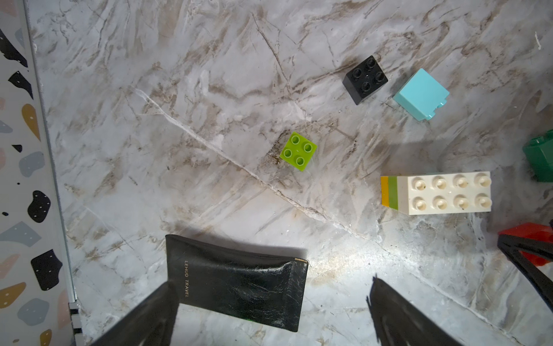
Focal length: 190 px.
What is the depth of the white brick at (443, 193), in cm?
15.1
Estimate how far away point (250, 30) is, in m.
0.239
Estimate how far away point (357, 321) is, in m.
0.234
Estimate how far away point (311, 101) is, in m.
0.233
